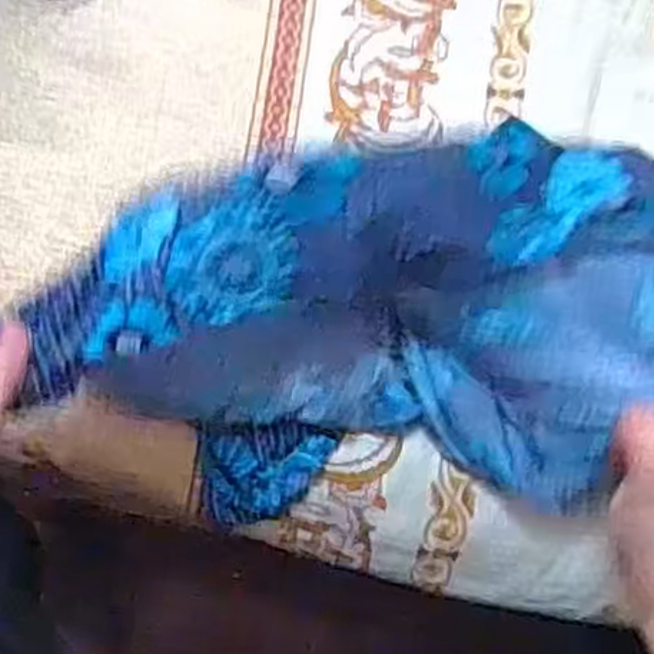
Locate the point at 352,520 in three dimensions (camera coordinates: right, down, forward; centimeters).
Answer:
(1.5, 11.8, 60.0)

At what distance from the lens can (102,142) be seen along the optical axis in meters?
0.632

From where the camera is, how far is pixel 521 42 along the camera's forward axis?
0.685 metres

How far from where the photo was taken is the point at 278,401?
57.5cm

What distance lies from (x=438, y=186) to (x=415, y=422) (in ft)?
0.456

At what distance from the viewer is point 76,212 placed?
2.033ft

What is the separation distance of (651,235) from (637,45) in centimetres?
17.8

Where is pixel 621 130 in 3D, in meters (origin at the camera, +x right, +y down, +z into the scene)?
(0.184, -0.120, 0.674)

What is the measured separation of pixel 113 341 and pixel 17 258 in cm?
16.2

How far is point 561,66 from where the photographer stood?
68.3 cm

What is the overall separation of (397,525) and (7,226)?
300 millimetres

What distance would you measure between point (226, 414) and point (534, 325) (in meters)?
0.177

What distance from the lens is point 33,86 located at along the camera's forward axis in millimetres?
633

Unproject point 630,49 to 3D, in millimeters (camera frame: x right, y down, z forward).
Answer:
(193, -176, 697)

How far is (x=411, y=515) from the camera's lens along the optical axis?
1.963 ft

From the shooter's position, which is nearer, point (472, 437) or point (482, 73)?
point (472, 437)

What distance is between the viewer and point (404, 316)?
56.9 centimetres

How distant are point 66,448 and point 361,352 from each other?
190mm

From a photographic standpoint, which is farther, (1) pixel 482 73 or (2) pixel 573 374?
(1) pixel 482 73

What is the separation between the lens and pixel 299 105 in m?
0.646
